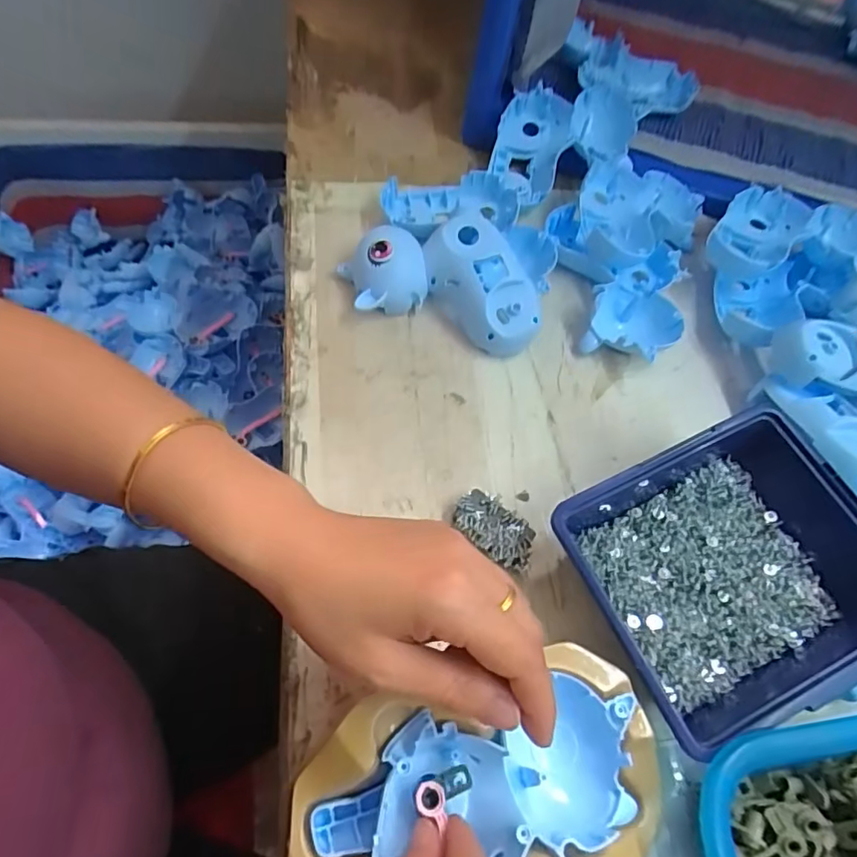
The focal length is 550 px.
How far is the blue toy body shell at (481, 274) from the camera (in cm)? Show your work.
Endpoints: (436, 229), (530, 342)
Physical size ~ 11.5 cm
Size in pixels = sqrt((530 - 436)**2 + (342 - 229)**2) = 147 px
Depth = focal length * physical size / size in pixels = 550 * 11.5 / 147 = 43.0 cm
